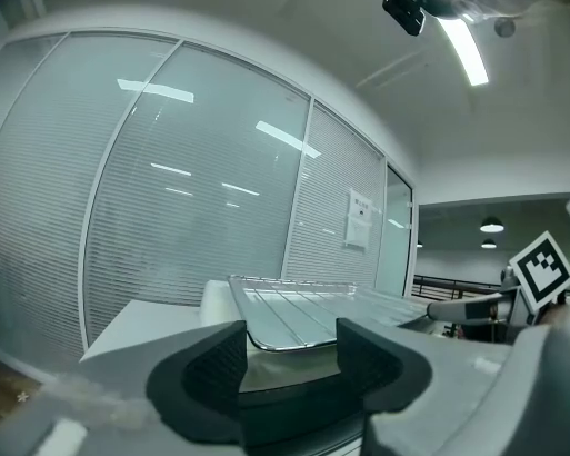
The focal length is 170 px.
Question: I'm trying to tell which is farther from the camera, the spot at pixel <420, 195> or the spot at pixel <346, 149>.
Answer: the spot at pixel <420, 195>

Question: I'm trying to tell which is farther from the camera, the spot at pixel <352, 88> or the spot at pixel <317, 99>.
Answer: the spot at pixel <352, 88>

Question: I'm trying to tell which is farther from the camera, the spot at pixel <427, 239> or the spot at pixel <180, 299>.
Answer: the spot at pixel <427, 239>

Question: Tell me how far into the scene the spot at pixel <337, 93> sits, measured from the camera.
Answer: 1.37 m

